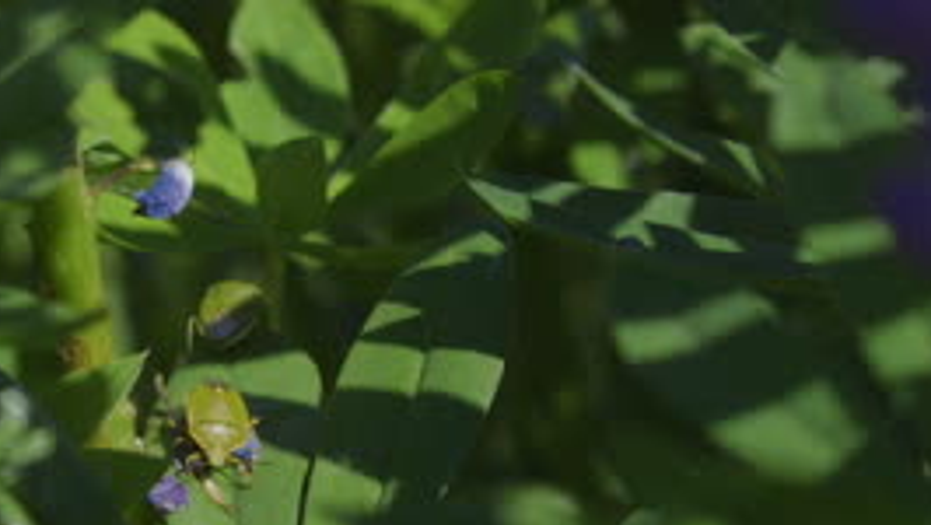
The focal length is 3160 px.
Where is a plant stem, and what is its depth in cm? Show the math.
Location: (75, 271)
Edge pixels: (68, 169), (92, 365)
Size in the image = √((92 − 68)² + (365 − 169)²) = 197 px
Real size ≈ 3.2 cm
Depth = focal length × real size / size in the image = 3160 × 3.2 / 197 = 51.3 cm
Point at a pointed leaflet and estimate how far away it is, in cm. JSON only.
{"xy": [393, 439], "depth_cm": 50.9}
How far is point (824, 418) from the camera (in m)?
0.397
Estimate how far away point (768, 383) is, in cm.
39.4
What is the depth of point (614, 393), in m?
0.646
